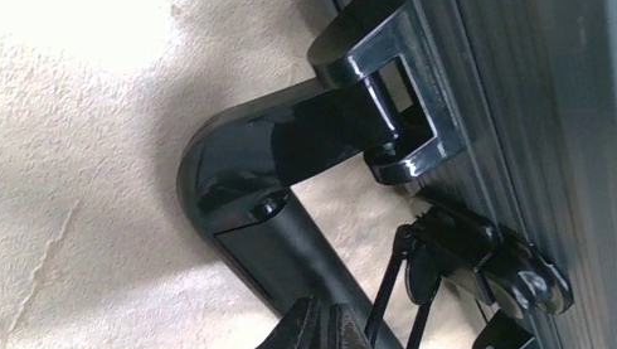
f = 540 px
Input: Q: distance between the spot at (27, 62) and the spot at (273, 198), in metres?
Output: Approximately 0.059 m.
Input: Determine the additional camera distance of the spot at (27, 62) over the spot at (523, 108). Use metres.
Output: Approximately 0.025 m.
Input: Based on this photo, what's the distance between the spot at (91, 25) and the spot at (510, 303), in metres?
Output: Approximately 0.117 m.
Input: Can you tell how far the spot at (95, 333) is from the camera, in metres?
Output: Approximately 0.146 m.
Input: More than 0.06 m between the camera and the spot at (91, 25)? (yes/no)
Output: Yes.
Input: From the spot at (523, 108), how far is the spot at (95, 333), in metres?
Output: Approximately 0.120 m.
